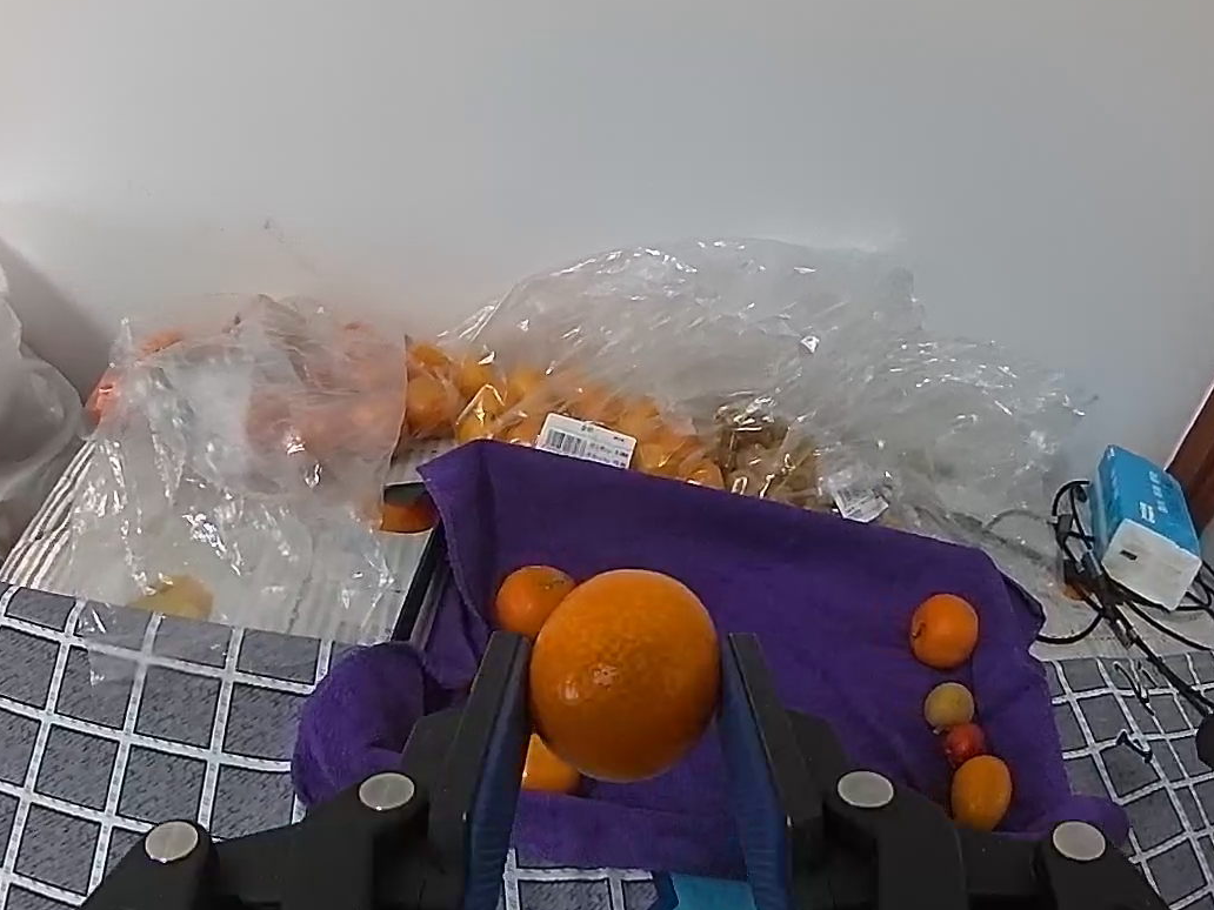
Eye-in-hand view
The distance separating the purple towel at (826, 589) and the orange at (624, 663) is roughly 0.33 meters.
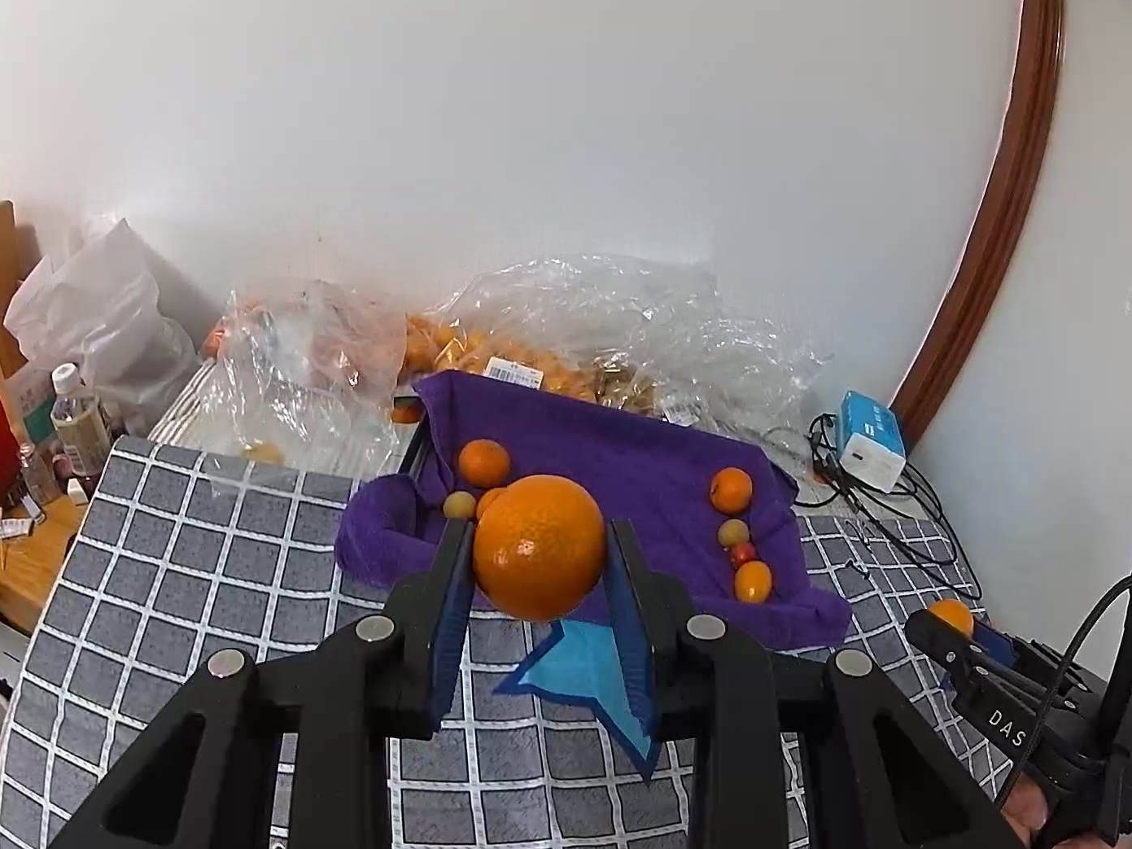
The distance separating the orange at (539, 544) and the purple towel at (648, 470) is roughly 0.37 meters.
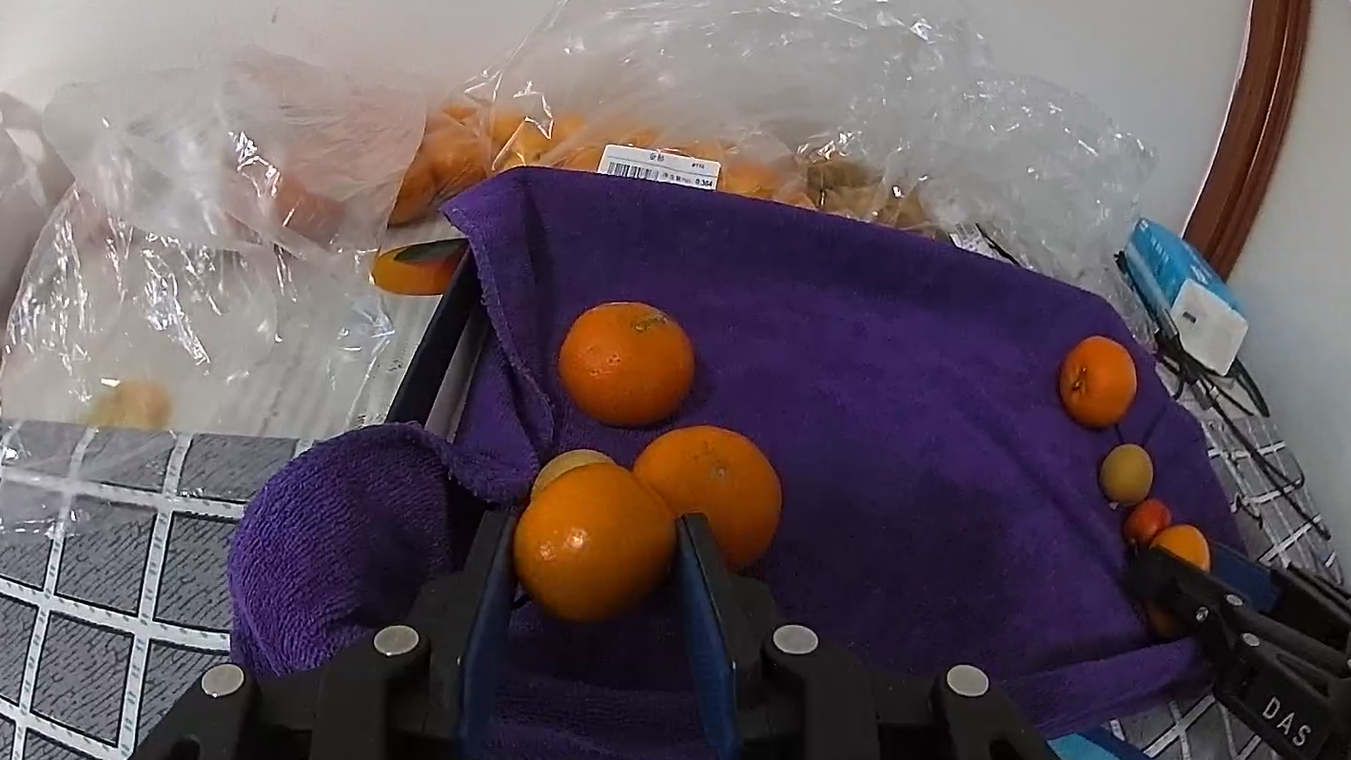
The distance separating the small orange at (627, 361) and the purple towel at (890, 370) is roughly 0.12 meters.
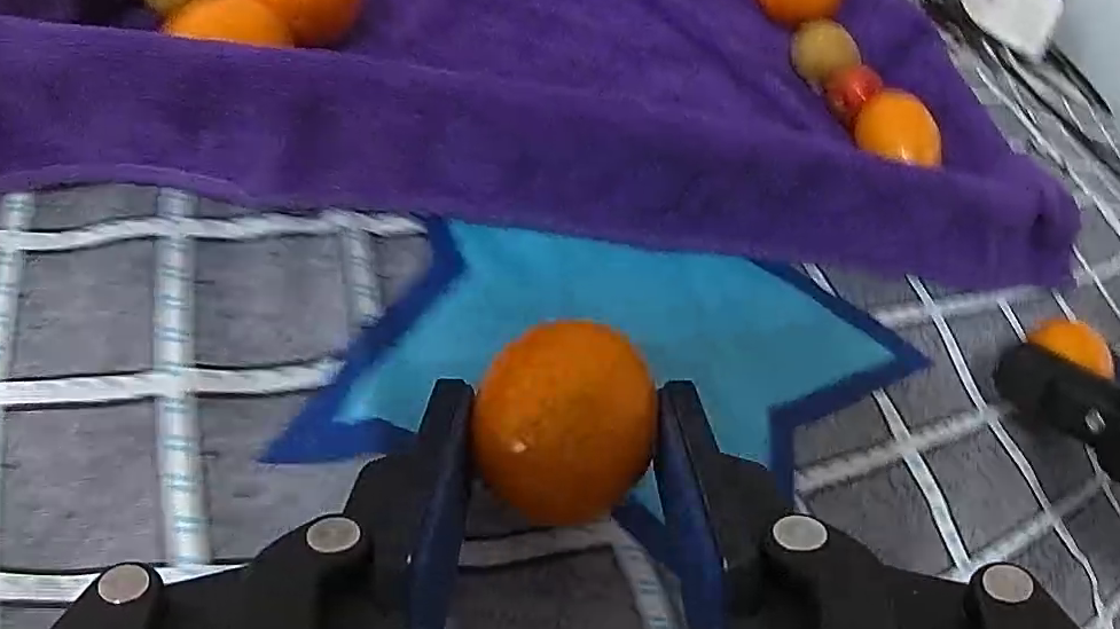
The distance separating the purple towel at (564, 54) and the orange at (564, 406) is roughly 0.14 meters.
